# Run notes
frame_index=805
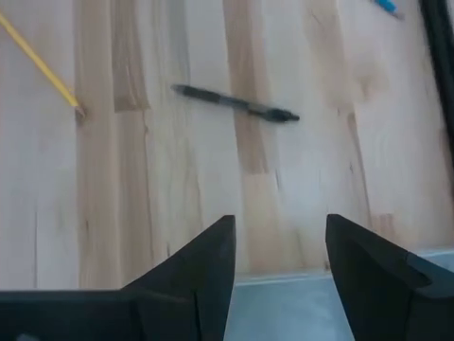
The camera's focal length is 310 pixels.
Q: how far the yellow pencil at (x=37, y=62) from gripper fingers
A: 374mm
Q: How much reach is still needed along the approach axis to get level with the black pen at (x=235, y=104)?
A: 245mm
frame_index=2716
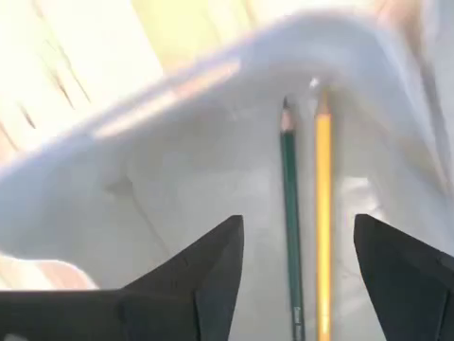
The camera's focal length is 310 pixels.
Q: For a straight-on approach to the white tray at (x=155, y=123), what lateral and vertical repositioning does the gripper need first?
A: Left by 72mm / up by 22mm
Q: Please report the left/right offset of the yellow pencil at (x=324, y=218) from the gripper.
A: Right by 19mm
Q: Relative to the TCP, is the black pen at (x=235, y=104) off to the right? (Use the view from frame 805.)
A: No
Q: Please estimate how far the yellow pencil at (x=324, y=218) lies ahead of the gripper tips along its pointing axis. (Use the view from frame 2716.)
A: 55mm
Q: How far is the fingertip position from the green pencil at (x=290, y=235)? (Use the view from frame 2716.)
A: 69mm
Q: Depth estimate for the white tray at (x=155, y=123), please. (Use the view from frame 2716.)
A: 164mm
